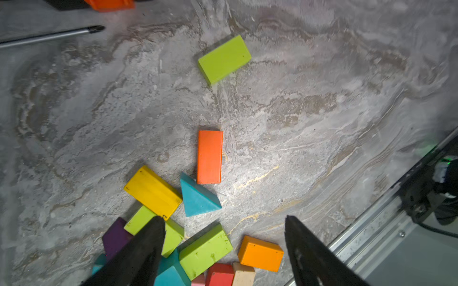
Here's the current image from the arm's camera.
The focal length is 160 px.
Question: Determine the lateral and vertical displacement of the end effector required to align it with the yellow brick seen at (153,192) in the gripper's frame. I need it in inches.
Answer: 3.2 in to the left, then 1.8 in down.

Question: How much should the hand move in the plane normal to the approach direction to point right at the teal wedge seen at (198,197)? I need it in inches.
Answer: 1.2 in to the left, then 1.9 in down.

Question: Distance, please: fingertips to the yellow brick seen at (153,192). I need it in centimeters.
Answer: Approximately 11.8 cm.

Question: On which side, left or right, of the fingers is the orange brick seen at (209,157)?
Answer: Left.

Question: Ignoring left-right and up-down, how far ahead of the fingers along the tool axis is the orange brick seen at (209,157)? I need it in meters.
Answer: Approximately 0.094 m.

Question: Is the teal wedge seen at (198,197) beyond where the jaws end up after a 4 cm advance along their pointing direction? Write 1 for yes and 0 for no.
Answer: 1

